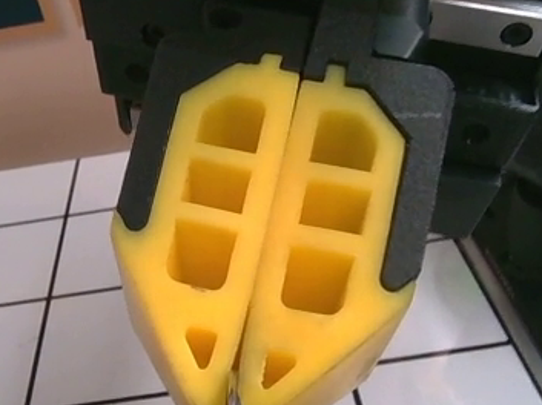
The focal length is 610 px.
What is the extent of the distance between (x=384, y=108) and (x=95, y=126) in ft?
1.946

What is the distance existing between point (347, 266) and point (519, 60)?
6.6 cm

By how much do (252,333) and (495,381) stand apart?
29.9 cm

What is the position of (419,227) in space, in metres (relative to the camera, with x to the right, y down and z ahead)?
(0.024, 0.004, 0.100)

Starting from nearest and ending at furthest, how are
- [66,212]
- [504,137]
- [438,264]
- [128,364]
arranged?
[504,137]
[128,364]
[438,264]
[66,212]

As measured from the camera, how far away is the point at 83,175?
0.565 meters

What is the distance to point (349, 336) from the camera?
0.309 feet

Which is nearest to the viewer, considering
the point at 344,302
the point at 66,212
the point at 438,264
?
the point at 344,302

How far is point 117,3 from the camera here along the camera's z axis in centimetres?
12.6

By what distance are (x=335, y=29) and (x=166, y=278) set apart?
0.053 meters

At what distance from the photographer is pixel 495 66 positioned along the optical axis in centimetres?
13.6

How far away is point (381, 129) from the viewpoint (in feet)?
0.344

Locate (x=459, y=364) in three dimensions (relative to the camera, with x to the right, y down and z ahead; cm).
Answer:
(11.1, 9.6, 36.1)

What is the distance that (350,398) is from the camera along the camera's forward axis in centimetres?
34.8

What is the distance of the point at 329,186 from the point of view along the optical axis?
10.2 cm

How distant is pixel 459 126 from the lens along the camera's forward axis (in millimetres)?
142

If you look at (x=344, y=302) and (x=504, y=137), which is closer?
(x=344, y=302)

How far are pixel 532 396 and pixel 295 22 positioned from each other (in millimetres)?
302

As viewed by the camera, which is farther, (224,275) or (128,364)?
(128,364)

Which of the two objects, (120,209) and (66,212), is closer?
(120,209)

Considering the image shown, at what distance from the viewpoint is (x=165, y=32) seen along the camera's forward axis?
0.432 feet

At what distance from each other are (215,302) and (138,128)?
0.033 metres

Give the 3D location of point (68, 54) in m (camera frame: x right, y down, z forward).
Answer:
(-0.206, -0.150, 0.612)
